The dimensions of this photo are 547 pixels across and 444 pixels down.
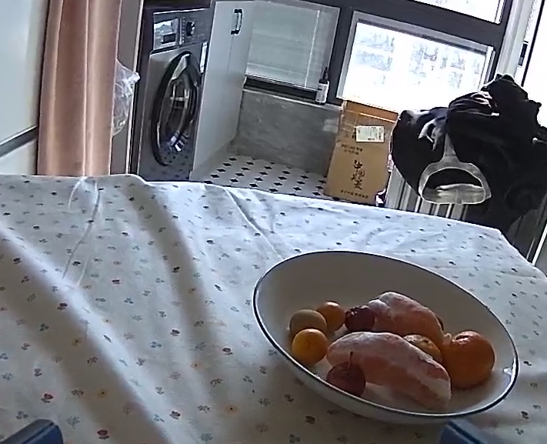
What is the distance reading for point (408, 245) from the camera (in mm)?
646

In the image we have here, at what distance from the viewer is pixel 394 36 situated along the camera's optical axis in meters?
2.909

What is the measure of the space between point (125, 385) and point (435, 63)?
9.513ft

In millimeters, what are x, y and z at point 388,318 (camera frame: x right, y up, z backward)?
(90, -74, -436)

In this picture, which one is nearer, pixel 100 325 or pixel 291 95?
pixel 100 325

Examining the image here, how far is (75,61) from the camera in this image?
1.293 metres

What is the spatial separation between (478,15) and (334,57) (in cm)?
81.4

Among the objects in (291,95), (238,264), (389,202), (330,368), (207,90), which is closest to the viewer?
(330,368)

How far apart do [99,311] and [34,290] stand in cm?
5.6

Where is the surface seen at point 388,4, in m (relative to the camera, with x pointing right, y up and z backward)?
(0.601, 1.146, -2.804)

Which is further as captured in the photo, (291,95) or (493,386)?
(291,95)

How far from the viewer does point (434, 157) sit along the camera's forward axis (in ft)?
4.645

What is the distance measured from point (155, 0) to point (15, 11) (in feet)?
2.345

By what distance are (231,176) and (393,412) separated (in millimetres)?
2520

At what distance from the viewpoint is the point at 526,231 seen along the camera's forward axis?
1448mm

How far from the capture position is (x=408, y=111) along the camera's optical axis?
145.5 centimetres

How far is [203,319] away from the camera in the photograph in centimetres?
43.9

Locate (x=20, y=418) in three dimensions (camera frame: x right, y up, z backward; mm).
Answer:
(-156, -118, -313)

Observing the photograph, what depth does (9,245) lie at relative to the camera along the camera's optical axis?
1.541 ft

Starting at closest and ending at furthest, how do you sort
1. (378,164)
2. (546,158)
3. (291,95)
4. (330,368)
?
(330,368) < (546,158) < (378,164) < (291,95)

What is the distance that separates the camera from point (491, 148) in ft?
4.418

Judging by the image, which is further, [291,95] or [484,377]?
[291,95]

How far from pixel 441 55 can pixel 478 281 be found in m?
2.570
